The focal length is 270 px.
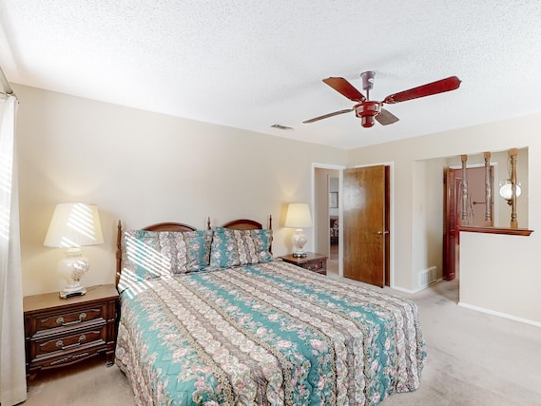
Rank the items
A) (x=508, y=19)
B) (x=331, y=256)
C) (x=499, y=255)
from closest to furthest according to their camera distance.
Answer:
1. (x=508, y=19)
2. (x=499, y=255)
3. (x=331, y=256)

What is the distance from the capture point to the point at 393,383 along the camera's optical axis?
2.00 meters

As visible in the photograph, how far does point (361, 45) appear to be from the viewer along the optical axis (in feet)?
5.95

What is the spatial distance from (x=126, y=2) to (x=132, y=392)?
8.37 ft

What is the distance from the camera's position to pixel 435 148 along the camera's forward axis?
4030 millimetres

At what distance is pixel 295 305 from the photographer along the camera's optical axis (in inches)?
79.2

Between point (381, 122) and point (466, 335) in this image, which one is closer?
point (381, 122)

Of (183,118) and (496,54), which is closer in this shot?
(496,54)

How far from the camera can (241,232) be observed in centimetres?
336

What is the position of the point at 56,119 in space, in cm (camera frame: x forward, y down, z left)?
(253, -79, 203)

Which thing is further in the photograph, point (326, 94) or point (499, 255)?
point (499, 255)

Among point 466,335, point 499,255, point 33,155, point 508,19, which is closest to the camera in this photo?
point 508,19

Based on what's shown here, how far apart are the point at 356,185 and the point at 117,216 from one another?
12.3ft

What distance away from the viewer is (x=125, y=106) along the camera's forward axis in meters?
2.91

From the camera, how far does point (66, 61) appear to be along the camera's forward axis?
1989 millimetres

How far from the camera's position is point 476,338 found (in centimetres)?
295

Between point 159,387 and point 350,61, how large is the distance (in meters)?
2.31

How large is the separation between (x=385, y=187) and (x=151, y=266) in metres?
3.67

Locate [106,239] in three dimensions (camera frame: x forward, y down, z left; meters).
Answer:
(2.76, 0.37, 1.69)

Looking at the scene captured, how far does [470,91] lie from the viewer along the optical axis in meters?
2.60

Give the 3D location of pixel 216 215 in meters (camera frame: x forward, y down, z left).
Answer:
(3.54, 0.16, 0.71)

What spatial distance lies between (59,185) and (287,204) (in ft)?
9.42

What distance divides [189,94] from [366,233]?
355cm
